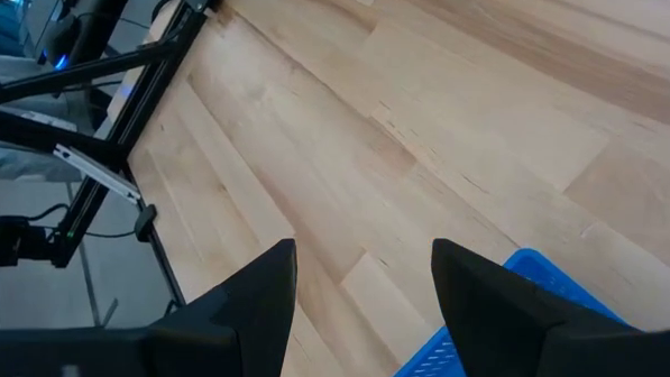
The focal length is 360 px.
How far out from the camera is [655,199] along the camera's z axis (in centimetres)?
22.4

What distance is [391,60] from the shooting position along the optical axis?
0.364 metres

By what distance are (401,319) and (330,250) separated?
9.5 centimetres

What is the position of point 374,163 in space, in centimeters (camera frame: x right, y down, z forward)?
(3.8, -2.4, 35.1)

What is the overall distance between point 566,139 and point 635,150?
40mm

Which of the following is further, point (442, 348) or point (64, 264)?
point (64, 264)

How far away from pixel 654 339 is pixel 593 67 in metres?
0.282

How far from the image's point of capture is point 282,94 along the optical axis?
45.1 cm

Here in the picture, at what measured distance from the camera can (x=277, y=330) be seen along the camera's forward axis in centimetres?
8.3

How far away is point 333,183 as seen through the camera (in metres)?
0.375

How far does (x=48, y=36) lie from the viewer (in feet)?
2.759

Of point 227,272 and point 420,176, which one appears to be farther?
point 227,272

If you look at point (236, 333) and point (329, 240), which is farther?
point (329, 240)

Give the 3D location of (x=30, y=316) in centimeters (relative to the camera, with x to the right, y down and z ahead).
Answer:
(-246.1, 104.0, 291.7)

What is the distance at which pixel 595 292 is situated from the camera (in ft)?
0.762

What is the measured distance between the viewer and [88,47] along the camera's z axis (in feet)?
2.667

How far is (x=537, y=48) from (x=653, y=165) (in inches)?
4.64

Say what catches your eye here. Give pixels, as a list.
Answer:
- blue basket (453, 364)
